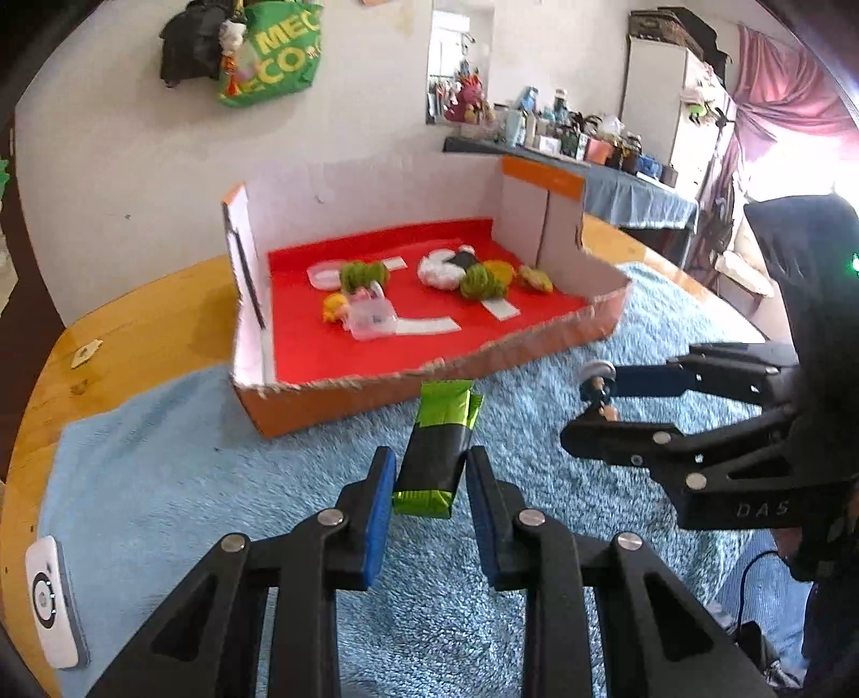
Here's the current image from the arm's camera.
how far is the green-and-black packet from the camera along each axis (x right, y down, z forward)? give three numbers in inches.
(0.1, 1.1, 4.7)
